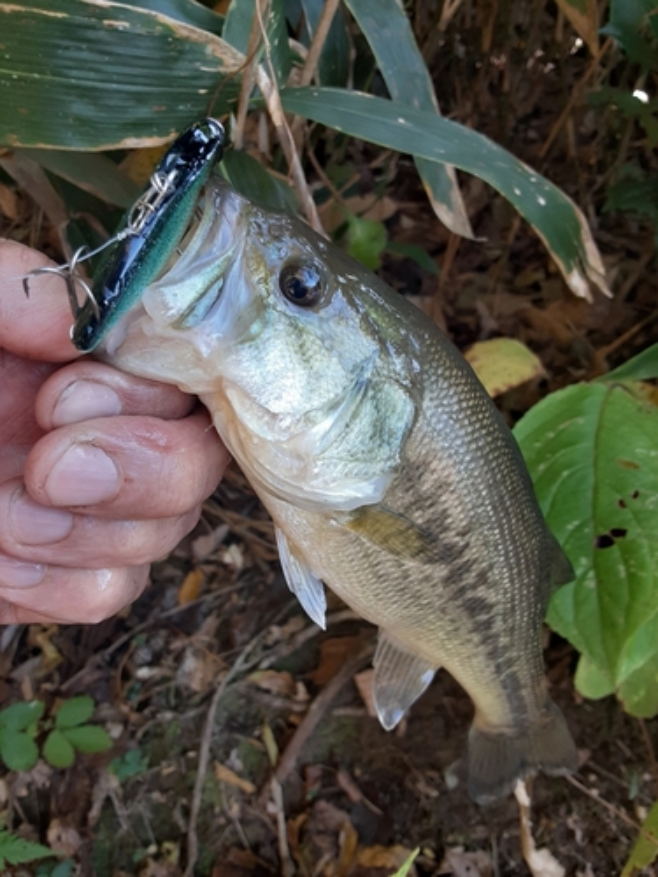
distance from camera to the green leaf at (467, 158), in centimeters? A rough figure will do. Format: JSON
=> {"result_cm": 46}
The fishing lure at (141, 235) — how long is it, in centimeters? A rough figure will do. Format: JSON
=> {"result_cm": 7}
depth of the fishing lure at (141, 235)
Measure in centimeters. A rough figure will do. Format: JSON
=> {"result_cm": 30}
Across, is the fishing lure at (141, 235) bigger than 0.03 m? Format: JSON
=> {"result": false}
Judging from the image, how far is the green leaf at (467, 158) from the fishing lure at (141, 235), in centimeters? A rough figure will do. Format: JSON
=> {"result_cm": 20}
